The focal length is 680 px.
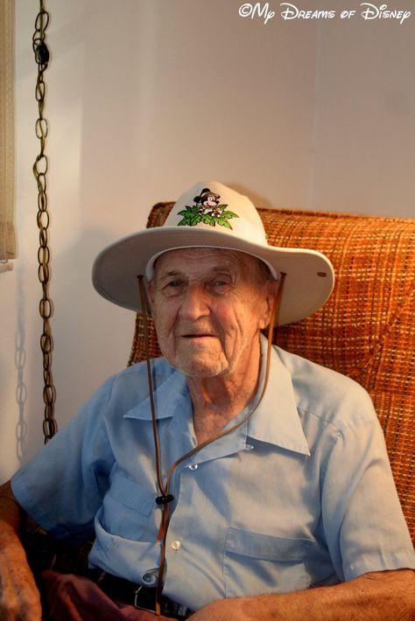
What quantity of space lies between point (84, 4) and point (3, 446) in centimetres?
119

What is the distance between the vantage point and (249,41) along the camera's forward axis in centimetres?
223

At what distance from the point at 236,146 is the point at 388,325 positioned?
1140mm

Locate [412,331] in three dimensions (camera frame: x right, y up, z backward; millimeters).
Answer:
(397, -40, -1318)

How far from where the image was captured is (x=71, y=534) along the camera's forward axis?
1.46 m

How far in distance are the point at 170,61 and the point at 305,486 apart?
1.39 metres

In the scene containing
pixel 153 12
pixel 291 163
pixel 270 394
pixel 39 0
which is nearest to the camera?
pixel 270 394

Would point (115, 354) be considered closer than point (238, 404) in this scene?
No

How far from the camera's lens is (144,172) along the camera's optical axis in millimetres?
2031

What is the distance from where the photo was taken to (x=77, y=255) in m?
1.92

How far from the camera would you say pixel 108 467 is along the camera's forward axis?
140 cm

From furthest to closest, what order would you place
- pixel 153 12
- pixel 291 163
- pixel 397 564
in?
pixel 291 163 → pixel 153 12 → pixel 397 564

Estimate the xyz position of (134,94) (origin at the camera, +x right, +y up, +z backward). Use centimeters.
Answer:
(-21, 63, -197)

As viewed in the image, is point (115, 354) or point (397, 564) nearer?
point (397, 564)

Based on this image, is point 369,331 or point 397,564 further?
point 369,331

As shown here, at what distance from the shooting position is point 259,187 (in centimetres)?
237

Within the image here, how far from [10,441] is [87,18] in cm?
115

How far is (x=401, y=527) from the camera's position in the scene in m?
1.11

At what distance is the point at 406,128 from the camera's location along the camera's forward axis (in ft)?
6.57

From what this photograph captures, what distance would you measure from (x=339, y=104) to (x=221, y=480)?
1512 mm

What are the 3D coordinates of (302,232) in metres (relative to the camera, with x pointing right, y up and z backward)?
(0.20, 0.17, -1.44)

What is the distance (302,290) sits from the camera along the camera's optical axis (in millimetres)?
1345

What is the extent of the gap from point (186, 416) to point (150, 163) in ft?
3.21
